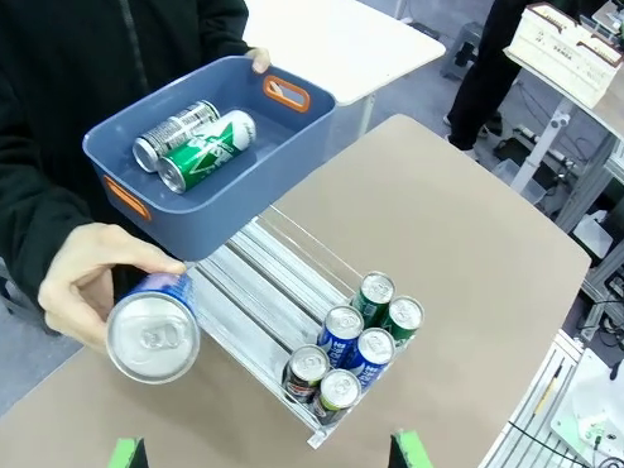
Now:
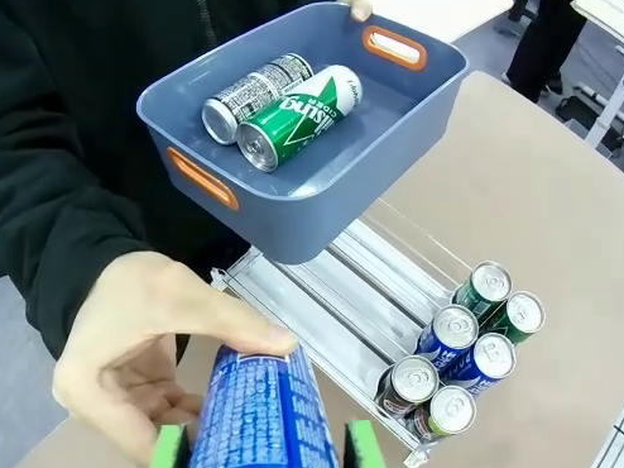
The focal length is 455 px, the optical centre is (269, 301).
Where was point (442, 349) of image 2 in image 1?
[333, 340]
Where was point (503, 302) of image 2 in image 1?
[387, 305]
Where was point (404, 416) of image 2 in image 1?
[307, 400]
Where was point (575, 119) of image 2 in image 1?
[511, 159]
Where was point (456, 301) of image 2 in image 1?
[351, 305]
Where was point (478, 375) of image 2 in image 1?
[362, 361]
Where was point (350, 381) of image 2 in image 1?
[262, 369]
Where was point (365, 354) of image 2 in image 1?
[276, 350]
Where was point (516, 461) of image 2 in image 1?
hidden
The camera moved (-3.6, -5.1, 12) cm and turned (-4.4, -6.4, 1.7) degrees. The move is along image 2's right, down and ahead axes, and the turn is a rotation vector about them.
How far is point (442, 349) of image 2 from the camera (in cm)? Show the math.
Match in image 1: (333, 340)
Lens distortion: too large to triangulate
Estimated depth ≈ 47.6 cm
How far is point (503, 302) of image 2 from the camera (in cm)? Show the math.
Match in image 1: (387, 305)
Lens distortion: too large to triangulate
Estimated depth ≈ 48.8 cm
